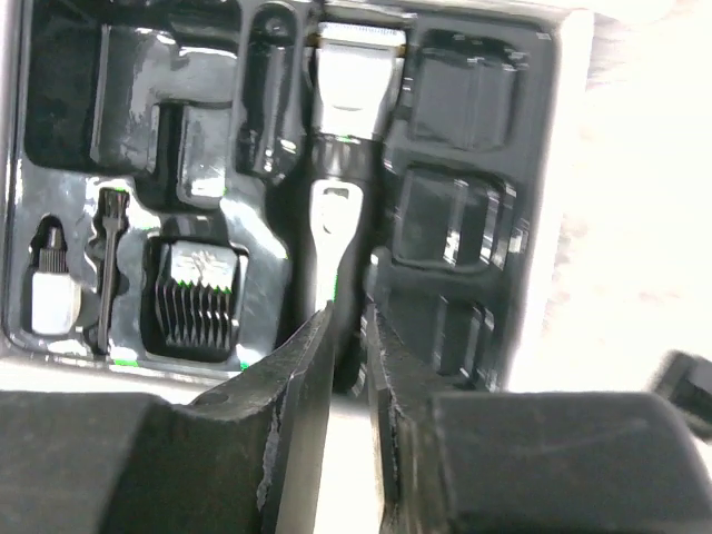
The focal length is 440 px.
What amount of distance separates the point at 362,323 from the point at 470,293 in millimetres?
55

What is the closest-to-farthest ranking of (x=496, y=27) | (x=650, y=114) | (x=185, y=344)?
1. (x=496, y=27)
2. (x=185, y=344)
3. (x=650, y=114)

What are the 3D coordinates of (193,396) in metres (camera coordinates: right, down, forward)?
(-0.085, 0.065, 0.216)

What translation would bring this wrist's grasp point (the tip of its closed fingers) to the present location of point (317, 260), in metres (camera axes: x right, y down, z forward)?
(-0.018, -0.020, 0.068)

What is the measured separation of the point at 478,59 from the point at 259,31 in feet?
0.340

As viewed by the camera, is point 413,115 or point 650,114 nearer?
point 413,115

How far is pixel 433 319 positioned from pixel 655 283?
148 millimetres

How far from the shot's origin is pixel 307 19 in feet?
0.666

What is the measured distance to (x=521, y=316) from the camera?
0.678 feet

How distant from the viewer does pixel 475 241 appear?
21.3 centimetres

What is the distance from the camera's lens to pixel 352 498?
0.278 meters

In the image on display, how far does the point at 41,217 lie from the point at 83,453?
0.232 meters

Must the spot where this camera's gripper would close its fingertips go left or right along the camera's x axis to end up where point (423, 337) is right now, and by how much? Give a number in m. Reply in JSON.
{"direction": "right", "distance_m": 0.034}

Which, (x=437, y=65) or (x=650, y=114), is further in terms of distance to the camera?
(x=650, y=114)

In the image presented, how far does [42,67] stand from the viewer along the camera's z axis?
211 mm

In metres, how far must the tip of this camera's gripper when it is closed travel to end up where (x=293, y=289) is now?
0.076

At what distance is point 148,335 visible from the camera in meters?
0.220

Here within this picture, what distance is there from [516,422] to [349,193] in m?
0.189

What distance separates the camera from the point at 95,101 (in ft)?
0.740

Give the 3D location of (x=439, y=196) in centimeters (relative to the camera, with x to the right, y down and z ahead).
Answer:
(3.7, -3.3, 21.3)

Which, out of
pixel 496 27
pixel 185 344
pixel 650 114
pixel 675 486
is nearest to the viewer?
pixel 675 486

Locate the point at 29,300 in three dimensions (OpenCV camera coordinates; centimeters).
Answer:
(-16.8, 1.8, 21.7)

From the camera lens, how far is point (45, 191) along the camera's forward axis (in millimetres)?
212

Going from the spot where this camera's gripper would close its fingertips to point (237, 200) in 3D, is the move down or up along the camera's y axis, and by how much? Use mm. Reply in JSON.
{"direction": "up", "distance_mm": 49}

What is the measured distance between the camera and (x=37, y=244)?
21.6 cm

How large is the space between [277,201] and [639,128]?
21.2cm

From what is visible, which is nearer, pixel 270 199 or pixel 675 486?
pixel 675 486
